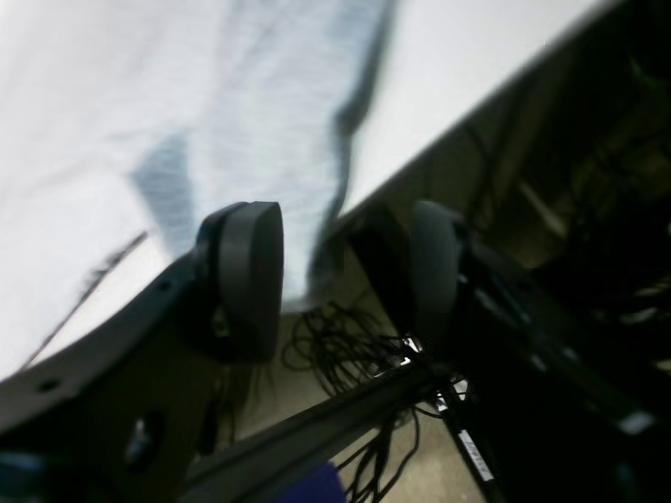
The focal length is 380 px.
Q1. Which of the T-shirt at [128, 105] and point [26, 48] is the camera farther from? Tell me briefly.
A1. Comparing point [26, 48] and the T-shirt at [128, 105], the more distant object is point [26, 48].

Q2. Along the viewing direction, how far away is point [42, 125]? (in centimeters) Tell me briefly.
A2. The depth of point [42, 125] is 40.7 centimeters.

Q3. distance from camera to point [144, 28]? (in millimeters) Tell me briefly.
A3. Along the camera's viewing axis, point [144, 28] is 315 millimeters out.

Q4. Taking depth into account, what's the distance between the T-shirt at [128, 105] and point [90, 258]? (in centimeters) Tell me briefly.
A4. The actual distance between the T-shirt at [128, 105] and point [90, 258] is close to 12.6 centimeters.

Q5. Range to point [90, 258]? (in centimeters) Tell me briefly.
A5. The distance between the lens and point [90, 258] is 32.7 centimeters.

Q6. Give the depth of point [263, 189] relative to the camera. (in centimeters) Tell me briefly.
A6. Along the camera's viewing axis, point [263, 189] is 22.4 centimeters out.

